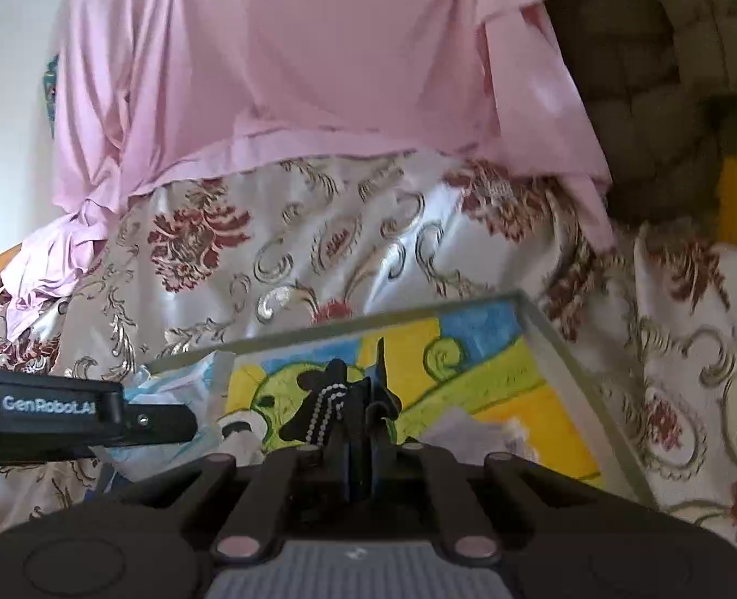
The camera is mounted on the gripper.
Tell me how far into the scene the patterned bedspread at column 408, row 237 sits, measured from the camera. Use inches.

14.9 in

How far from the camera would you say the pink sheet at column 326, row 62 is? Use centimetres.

69.0 cm

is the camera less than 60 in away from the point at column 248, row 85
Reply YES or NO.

YES

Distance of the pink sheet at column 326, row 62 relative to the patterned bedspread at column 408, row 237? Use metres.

0.523 m

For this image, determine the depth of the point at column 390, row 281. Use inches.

14.6 in

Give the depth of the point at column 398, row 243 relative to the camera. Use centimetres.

37.4 cm

